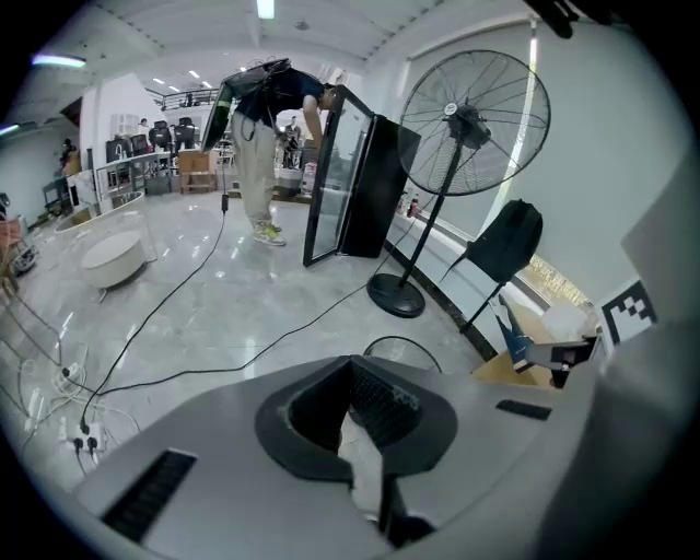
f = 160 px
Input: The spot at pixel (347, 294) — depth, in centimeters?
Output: That's 98.6 cm.
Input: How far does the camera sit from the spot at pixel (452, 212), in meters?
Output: About 1.181 m.
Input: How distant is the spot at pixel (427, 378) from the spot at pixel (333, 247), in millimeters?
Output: Just about 1257 mm.
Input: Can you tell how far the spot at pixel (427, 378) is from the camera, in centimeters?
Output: 7.3 cm, roughly.
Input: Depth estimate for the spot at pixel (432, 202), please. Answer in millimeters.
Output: About 1348 mm.
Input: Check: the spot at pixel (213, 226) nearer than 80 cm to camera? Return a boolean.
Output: False
